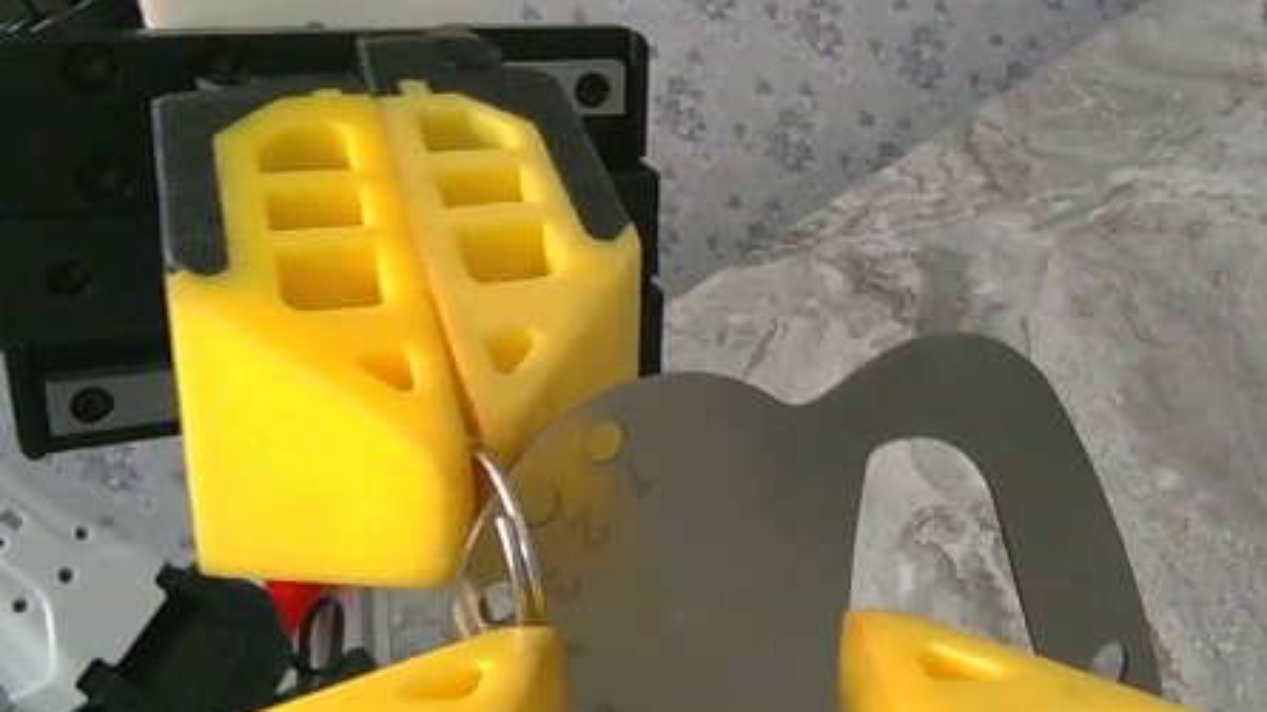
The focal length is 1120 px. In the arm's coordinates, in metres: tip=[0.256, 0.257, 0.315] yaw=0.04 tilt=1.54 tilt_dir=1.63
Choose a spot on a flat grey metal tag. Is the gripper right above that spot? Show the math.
Flat grey metal tag: pixel (741, 477)
Spot straight below the gripper: below the image
Offset right in the image ≈ 0.004 m
Offset up in the image ≈ 0.026 m
Image right, in the arm's axes = (cos(yaw), sin(yaw)) = (cos(0.04), sin(0.04)) = (0.999, 0.040)
Image up, in the arm's axes = (-sin(yaw), cos(yaw)) = (-0.040, 0.999)
Move = offset right × image right + offset up × image up = 0.004 × (0.999, 0.040) + 0.026 × (-0.040, 0.999) = (0.003, 0.026) m
Goal = tip + move = (0.256, 0.257) + (0.003, 0.026) = (0.259, 0.283) m
Length of the move = √(0.003² + 0.026²) = 0.026 m
Lined up (within 0.02 m)? 0.026 ≥ 0.02, so no
